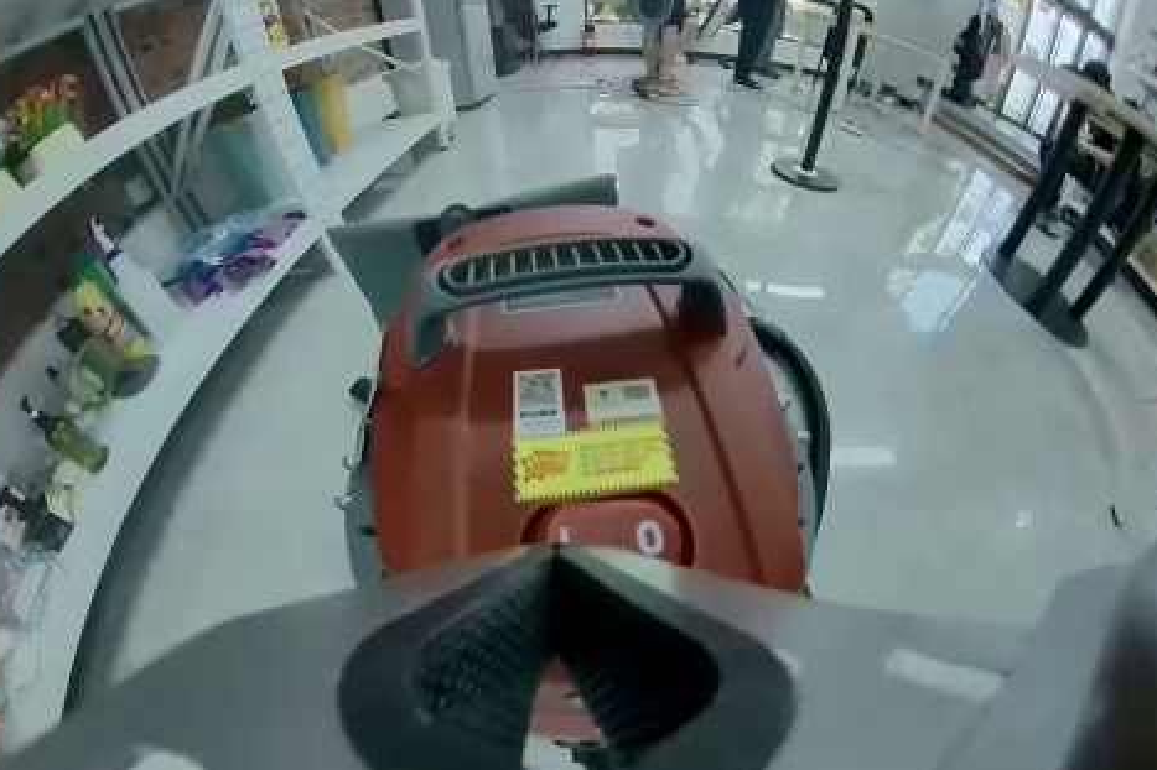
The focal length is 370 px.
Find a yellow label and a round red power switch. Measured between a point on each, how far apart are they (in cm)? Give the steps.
Yellow label: pixel (598, 464), depth ≈ 13.6 cm
Round red power switch: pixel (610, 538), depth ≈ 12.6 cm
Difference in the image plane ≈ 2.5 cm
Depth difference = 13.6 - 12.6 = 1.0 cm
Straight-line distance = √(difference in the image plane² + depth difference²) = √(2.5² + 1.0²) = 2.7 cm
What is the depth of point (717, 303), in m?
0.149
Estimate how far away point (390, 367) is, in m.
0.160
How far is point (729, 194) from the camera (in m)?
1.134
